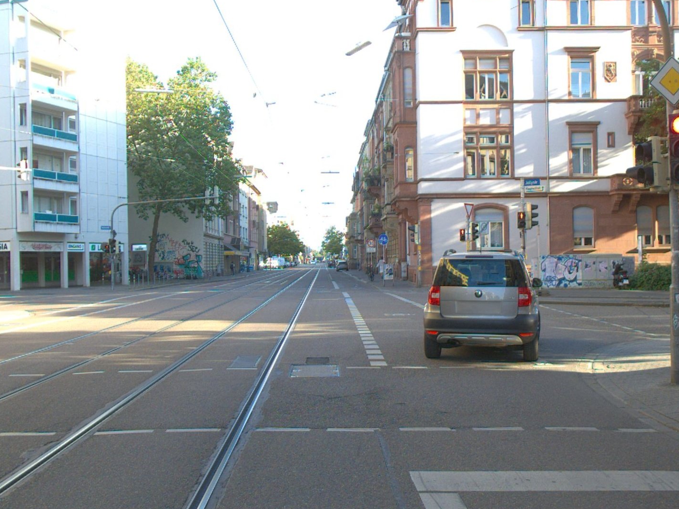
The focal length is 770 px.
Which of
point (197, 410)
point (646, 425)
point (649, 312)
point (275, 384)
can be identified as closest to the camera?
point (646, 425)

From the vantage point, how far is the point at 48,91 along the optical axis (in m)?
52.8

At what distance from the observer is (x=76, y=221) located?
55.2 metres

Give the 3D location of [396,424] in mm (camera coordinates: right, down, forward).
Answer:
(547, 1554, 7342)

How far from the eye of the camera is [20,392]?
9.62 meters

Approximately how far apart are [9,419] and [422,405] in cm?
426

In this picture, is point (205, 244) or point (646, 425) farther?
point (205, 244)

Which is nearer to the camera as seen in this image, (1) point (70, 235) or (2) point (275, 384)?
(2) point (275, 384)

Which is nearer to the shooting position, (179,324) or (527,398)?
(527,398)

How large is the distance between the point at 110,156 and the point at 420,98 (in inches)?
1144

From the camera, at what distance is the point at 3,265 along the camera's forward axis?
56160 mm

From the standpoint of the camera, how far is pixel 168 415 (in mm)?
7760

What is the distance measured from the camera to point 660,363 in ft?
35.9

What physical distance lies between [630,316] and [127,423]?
51.7ft

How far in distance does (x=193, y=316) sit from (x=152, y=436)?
52.5 ft

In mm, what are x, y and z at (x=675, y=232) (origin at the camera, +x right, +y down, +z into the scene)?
(18671, -1185, 42204)

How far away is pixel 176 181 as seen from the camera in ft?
220

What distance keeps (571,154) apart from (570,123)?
5.33 ft

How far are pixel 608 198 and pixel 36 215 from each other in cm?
3616

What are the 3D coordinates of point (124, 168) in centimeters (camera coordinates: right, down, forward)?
(-1724, -656, 6228)

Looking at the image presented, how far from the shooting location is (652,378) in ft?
32.0

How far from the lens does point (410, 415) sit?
303 inches

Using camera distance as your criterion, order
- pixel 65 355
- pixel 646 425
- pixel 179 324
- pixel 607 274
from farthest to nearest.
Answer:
pixel 607 274, pixel 179 324, pixel 65 355, pixel 646 425
